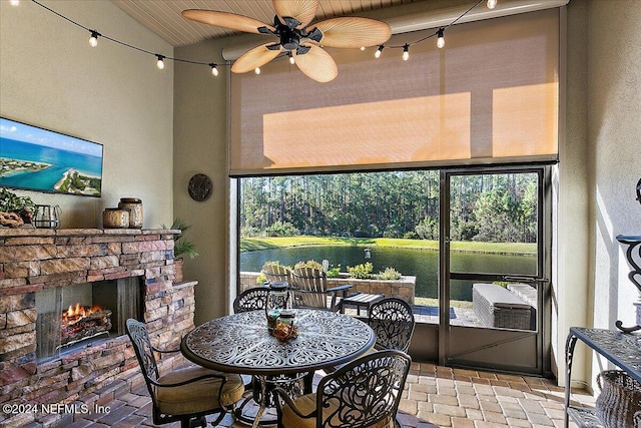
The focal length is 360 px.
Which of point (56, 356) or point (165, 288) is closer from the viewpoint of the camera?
point (56, 356)

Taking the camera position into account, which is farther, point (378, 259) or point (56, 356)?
point (378, 259)

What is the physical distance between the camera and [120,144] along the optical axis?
12.6ft

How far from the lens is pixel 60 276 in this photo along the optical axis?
2.75m

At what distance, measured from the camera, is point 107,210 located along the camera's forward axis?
3281mm

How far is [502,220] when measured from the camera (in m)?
3.56

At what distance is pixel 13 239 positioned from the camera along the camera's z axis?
2.45 metres

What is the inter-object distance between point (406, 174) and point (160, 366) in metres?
3.15

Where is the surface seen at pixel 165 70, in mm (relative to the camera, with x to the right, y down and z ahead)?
(-1912, -1770, 4461)

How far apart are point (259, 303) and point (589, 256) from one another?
2.96m

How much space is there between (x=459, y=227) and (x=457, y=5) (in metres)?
2.16

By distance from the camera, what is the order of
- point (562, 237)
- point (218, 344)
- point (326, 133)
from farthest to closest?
1. point (326, 133)
2. point (562, 237)
3. point (218, 344)

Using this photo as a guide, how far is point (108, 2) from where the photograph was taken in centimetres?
368

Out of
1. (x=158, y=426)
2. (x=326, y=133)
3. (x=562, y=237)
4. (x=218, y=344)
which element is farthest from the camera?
(x=326, y=133)

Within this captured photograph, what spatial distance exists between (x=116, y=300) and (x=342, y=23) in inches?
121

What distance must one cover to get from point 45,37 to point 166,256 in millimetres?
2209

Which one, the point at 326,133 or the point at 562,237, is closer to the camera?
the point at 562,237

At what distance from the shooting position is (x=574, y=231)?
3232 mm

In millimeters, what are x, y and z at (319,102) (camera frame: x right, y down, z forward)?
(-5, -1215, 3943)

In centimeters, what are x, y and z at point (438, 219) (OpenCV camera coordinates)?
(122, 5, 375)

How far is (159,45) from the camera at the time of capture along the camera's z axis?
4379 millimetres

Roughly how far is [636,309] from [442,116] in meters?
2.17

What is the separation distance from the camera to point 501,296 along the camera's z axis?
3559 mm
